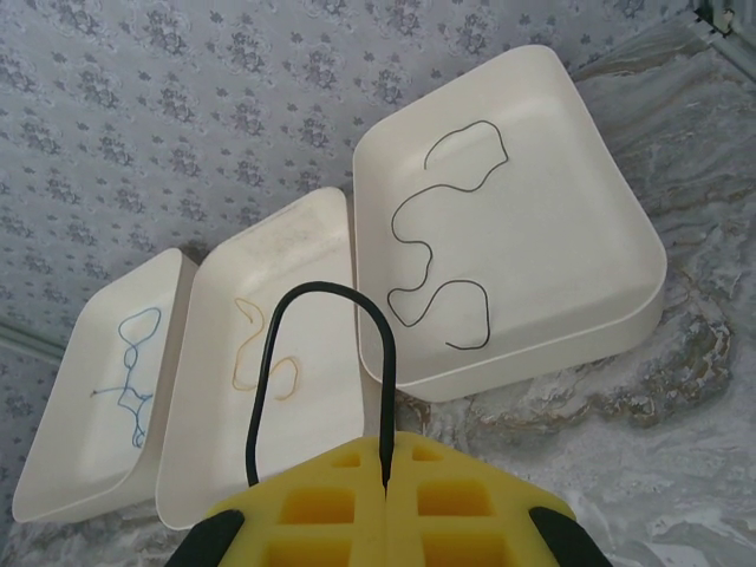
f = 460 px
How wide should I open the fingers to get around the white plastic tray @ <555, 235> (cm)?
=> 25.2 cm
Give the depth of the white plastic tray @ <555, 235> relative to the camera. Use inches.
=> 18.0 in
